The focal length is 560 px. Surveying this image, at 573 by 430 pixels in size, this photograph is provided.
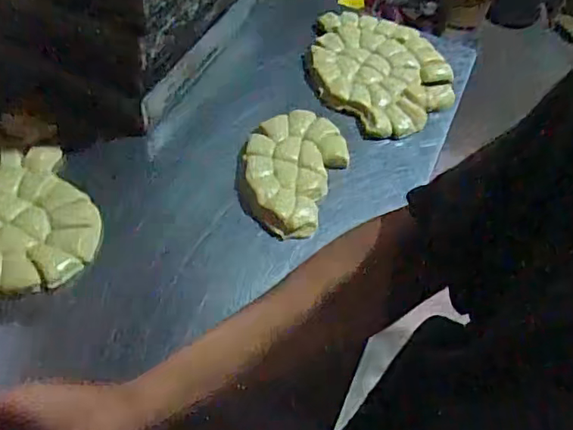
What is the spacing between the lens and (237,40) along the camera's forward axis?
79.5 cm

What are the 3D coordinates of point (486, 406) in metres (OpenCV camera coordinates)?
(0.147, 0.140, 0.411)

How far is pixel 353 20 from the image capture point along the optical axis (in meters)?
0.827

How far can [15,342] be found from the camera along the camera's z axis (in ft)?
1.837

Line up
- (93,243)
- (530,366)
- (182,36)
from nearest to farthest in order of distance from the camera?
1. (530,366)
2. (93,243)
3. (182,36)

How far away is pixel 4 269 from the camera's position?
0.551 m

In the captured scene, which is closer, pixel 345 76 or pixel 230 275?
pixel 230 275

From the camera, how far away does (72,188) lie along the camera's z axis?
0.623m

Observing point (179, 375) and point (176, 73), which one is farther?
point (176, 73)

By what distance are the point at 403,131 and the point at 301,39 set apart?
0.246 meters

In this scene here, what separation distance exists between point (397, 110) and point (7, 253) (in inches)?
19.45

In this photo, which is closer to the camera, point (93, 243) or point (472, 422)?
point (472, 422)

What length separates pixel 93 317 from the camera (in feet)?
1.899

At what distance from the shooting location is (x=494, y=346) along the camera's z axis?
0.415 metres

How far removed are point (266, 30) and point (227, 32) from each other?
71 mm

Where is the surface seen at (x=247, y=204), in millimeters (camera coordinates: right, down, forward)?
(-45, -12, 636)

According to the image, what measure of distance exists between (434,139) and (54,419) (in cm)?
55.6

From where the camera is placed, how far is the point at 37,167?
634 mm

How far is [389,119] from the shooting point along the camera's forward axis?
719mm

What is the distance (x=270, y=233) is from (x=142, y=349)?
0.600ft

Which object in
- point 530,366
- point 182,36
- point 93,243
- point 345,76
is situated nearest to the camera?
point 530,366

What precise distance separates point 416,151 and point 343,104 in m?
0.115

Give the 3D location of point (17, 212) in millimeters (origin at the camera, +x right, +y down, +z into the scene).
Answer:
(-286, -3, 595)
